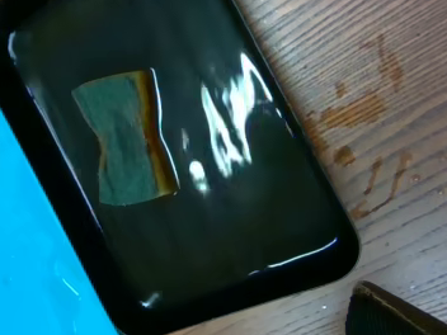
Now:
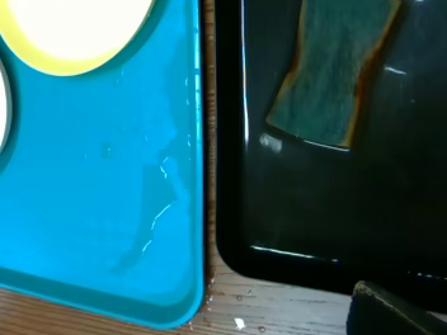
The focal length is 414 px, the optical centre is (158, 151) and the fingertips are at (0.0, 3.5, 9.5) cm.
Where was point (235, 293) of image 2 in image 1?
out of view
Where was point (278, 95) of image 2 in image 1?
[99, 179]
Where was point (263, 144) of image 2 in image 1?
[107, 220]
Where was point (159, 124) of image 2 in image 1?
[35, 241]
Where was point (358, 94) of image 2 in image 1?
[152, 150]
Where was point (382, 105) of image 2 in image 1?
[171, 149]
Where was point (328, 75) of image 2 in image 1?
[119, 149]
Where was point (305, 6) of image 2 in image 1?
[80, 105]
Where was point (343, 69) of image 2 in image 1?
[130, 138]
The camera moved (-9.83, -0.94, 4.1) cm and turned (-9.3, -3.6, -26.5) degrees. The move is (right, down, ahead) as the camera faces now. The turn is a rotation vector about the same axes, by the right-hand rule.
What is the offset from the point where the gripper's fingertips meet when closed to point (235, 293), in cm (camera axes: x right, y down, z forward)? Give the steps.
Same point in image 1: out of view, so can't triangulate
Depth ≈ 32.7 cm
Right of the camera = (x - centre x) × depth / focal length = (235 - 158) × 32.7 / 414 = 6.1 cm
Down from the camera = (y - centre y) × depth / focal length = (293 - 151) × 32.7 / 414 = 11.2 cm
Offset = (right, down, depth) - fingertips = (6.1, 11.2, 32.7) - (0.0, 3.5, 9.5) = (6.1, 7.7, 23.2) cm
If I closed now, would that point be between the fingertips? no
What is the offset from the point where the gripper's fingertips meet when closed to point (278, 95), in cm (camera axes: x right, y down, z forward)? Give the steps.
Same point in image 1: (99, 179)
Lens distortion: small
Without the rotation = (99, 179) rotated by (9.3, 3.6, 26.5) degrees = (133, 91)
Disparity in x = 133 - 278 = -145 px
Pixels from centre = 133 - 158 = -25 px
Depth = (focal length × move right - pixels from centre × move ahead) / disparity = (414 × (-9.83) - (-25) × 4.1) / (-145) = (-4069.62 - (-102.5)) / (-145) = -3967.12 / (-145) = 27.4 cm
Right of the camera = (x - centre x) × depth / focal length = (278 - 158) × 27.4 / 414 = 7.9 cm
Down from the camera = (y - centre y) × depth / focal length = (95 - 151) × 27.4 / 414 = -3.7 cm
Offset = (right, down, depth) - fingertips = (7.9, -3.7, 27.4) - (0.0, 3.5, 9.5) = (7.9, -7.2, 17.9) cm
If I closed now, would that point be between the fingertips? no
